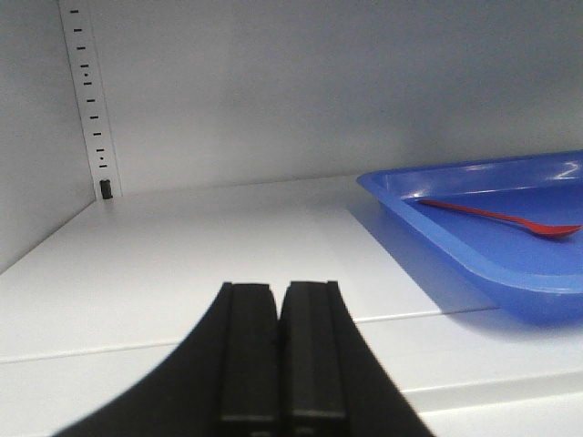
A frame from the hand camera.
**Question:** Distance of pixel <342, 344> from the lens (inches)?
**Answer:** 3.5

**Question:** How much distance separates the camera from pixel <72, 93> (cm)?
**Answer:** 52.1

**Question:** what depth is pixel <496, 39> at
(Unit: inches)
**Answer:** 22.3

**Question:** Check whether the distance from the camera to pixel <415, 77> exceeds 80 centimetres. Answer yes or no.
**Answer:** No.

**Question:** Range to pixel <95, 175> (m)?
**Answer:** 0.553

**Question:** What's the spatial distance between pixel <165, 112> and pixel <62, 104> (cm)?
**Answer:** 11.3

